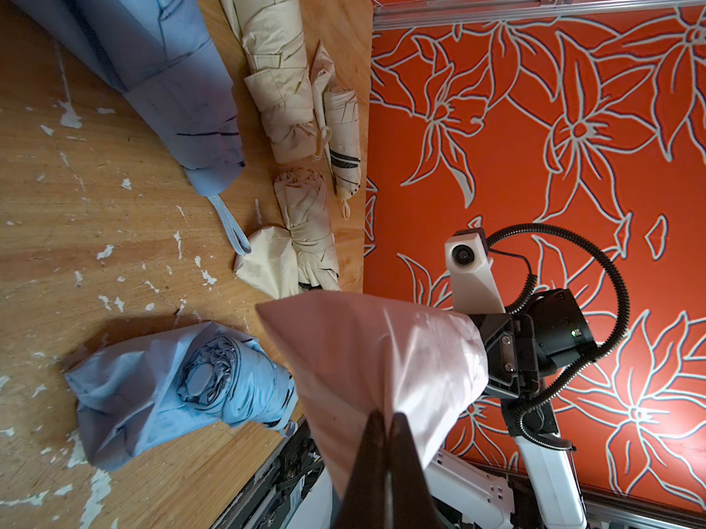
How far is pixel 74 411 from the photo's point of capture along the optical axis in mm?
215

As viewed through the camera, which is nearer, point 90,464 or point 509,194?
point 90,464

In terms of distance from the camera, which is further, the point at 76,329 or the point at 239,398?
the point at 239,398

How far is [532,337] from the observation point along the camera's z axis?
0.285 meters

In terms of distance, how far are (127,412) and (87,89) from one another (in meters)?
0.185

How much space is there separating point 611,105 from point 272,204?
70.2 centimetres

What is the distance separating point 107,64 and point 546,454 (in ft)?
1.698

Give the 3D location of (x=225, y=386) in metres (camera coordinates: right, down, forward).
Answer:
(-0.097, 0.089, 0.255)

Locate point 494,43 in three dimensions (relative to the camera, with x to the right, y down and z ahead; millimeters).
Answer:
(316, -461, 635)

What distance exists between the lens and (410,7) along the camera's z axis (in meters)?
0.665

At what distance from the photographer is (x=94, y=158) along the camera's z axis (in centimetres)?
20.8

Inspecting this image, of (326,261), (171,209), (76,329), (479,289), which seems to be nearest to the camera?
(76,329)

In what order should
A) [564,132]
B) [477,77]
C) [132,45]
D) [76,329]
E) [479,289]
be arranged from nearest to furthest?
[132,45] < [76,329] < [479,289] < [564,132] < [477,77]

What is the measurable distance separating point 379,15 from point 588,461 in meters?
1.097

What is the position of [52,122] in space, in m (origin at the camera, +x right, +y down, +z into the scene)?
(-0.164, -0.074, 0.188)

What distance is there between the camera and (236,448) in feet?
1.179

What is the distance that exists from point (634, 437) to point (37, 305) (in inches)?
38.61

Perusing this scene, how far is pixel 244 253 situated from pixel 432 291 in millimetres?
540

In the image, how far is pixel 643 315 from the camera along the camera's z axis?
1.948ft

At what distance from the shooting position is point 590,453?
671mm

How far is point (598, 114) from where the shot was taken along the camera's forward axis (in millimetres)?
579

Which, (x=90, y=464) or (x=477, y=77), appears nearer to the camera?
(x=90, y=464)

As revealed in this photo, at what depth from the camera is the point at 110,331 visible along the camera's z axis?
0.229m
